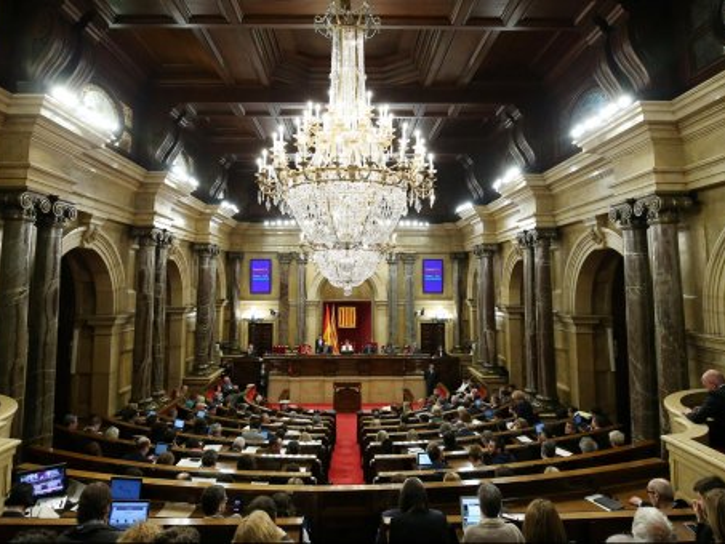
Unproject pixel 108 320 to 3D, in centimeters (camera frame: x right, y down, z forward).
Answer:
(-511, 98, 952)

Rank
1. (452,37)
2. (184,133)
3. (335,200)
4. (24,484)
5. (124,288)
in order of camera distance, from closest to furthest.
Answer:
(24,484), (335,200), (452,37), (124,288), (184,133)

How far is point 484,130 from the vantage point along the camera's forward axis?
45.5 feet

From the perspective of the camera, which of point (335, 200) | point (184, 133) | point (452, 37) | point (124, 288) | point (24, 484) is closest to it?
point (24, 484)

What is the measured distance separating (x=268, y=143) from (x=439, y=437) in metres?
10.1

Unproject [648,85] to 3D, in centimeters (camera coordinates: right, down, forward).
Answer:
(402, -262, 678)

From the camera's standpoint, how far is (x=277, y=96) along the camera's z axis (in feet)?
33.4

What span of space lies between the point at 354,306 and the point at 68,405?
1169 cm

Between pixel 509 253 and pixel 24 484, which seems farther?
pixel 509 253

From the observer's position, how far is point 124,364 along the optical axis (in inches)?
401

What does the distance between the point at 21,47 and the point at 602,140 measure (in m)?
8.38

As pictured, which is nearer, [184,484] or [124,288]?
[184,484]

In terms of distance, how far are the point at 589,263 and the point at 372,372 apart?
7664 mm

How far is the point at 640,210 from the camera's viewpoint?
22.5 ft

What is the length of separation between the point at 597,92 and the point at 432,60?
10.2 feet

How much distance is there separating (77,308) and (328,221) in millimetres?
6110

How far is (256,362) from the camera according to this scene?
15.9 meters

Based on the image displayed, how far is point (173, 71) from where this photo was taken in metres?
9.92

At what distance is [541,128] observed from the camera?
10710 mm

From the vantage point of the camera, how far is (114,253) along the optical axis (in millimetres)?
9551

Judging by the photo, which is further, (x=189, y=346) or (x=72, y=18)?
(x=189, y=346)

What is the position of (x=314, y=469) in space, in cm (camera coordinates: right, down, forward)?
(-65, 269, 650)

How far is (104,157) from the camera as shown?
8.39 meters
